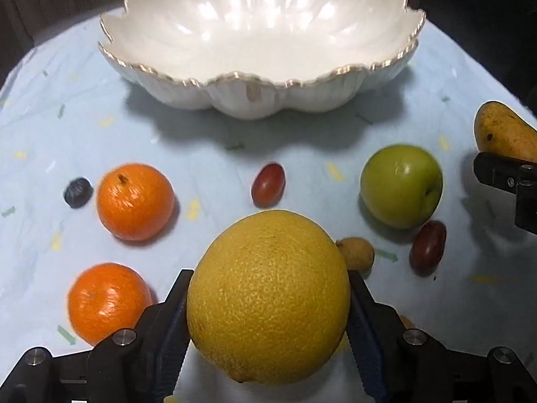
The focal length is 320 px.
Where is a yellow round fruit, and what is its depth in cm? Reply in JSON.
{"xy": [267, 302], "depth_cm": 7.9}
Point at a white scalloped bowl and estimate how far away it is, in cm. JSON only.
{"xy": [253, 40], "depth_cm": 29.7}
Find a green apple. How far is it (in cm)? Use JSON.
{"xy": [400, 185], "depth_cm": 15.0}
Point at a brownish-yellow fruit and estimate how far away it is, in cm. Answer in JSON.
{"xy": [501, 131], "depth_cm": 14.4}
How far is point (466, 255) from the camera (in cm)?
16.5
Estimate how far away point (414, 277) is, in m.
0.16
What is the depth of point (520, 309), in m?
0.14
